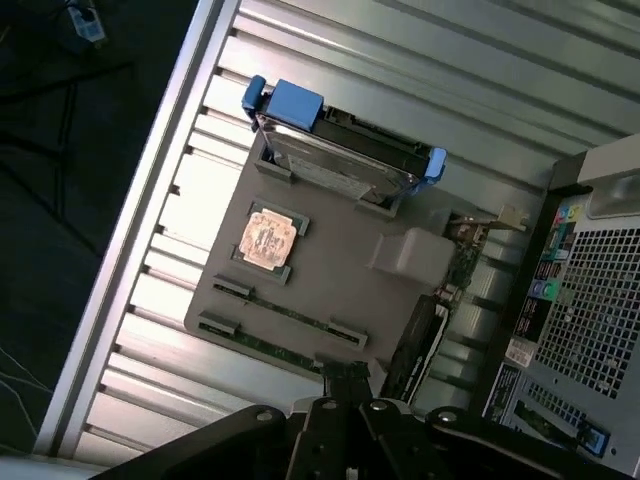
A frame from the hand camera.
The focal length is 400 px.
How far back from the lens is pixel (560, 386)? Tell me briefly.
Seen from the camera, pixel (560, 386) lies at a depth of 0.279 meters.
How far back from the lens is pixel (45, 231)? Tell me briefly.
Seen from the camera, pixel (45, 231) lies at a depth of 1.168 meters.
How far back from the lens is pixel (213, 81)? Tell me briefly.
Seen from the camera, pixel (213, 81) lies at a depth of 0.369 meters.
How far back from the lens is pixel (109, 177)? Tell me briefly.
Seen from the camera, pixel (109, 177) lies at a depth of 1.159 meters.
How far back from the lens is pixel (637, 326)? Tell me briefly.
Seen from the camera, pixel (637, 326) lies at a depth of 0.238 meters.
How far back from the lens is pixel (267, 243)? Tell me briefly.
Seen from the camera, pixel (267, 243) lies at a depth of 0.349 meters.
